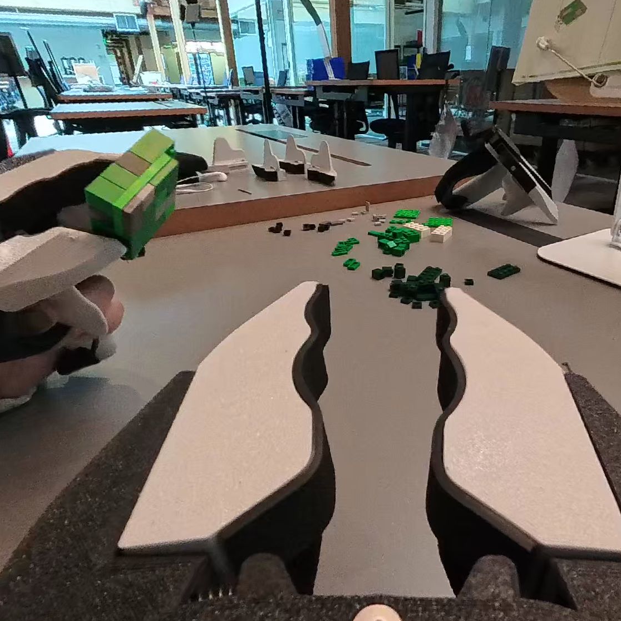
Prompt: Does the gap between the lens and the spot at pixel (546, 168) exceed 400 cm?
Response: no

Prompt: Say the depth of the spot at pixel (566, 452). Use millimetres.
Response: approx. 68 mm

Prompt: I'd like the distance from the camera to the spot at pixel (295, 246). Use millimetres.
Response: approx. 530 mm

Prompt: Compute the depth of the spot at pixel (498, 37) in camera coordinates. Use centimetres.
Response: approx. 471.4 cm

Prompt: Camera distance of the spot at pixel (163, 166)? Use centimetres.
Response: approx. 18.4 cm

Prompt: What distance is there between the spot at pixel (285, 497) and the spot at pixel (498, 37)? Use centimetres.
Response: approx. 592.1 cm

